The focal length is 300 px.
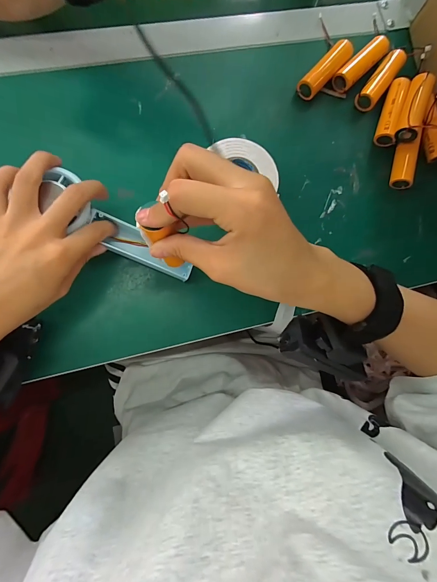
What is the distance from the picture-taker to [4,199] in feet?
0.67

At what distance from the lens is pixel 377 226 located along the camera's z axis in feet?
1.07

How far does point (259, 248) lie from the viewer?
160 millimetres

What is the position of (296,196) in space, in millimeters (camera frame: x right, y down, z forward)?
(83, -102, 315)

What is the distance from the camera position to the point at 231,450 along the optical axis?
23.1cm

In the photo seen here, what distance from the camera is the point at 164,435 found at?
0.31 metres

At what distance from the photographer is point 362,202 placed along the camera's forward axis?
324 mm

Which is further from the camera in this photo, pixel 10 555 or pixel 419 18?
pixel 419 18

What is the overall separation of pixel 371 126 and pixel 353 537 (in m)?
0.37

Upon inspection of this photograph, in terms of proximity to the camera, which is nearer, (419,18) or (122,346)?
(122,346)

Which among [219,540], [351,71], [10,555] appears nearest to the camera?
[219,540]

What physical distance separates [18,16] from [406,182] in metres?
0.41

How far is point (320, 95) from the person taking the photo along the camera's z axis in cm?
32.8

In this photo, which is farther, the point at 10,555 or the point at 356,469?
the point at 10,555

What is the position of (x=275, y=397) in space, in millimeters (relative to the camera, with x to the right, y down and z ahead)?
(56, 105, 300)

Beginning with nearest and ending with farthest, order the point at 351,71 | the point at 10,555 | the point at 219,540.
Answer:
the point at 219,540
the point at 10,555
the point at 351,71

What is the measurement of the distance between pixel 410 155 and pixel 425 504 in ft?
1.02

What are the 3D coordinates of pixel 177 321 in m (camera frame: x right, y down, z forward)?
(-0.041, 0.030, 0.292)

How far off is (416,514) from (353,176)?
0.29 meters

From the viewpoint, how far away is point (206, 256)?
17.9 cm

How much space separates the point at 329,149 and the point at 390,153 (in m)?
0.07

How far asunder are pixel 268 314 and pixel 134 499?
0.642ft

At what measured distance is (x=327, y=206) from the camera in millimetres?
319
